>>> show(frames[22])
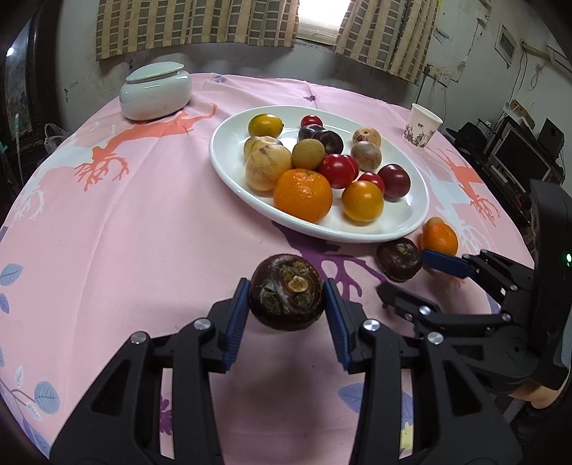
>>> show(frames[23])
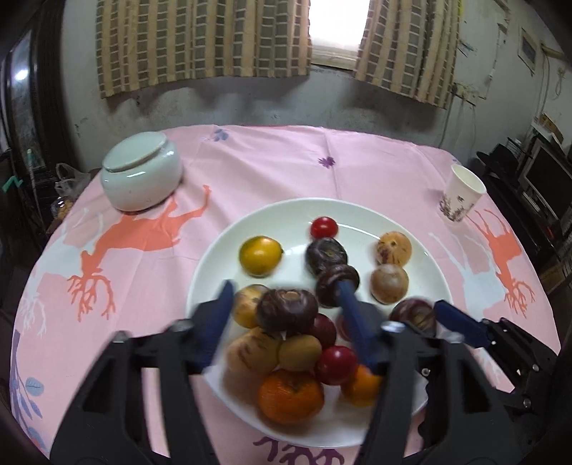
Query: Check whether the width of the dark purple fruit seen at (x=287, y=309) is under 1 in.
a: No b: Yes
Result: a
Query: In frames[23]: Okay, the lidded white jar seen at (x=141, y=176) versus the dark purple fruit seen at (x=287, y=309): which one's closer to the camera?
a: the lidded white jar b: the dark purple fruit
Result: b
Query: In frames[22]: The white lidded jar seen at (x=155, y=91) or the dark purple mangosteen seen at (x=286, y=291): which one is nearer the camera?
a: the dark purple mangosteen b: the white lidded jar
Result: a
